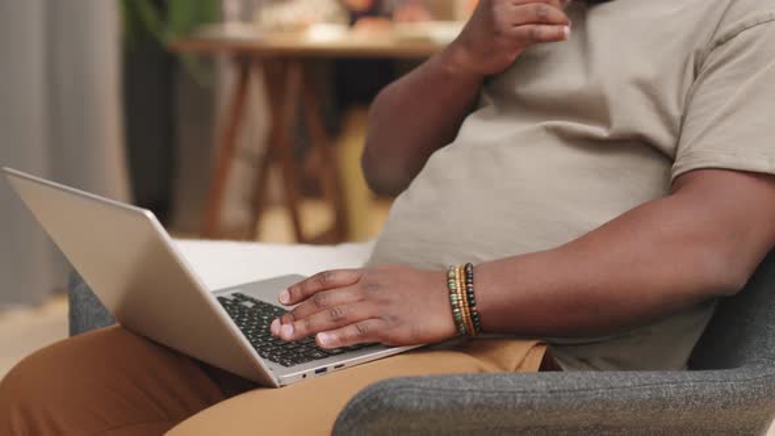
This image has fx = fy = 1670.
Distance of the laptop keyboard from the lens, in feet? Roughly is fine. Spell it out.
Seven feet
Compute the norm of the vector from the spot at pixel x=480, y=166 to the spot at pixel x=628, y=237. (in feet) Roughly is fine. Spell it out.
One foot
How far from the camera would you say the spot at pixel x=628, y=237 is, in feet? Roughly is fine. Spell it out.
Six feet
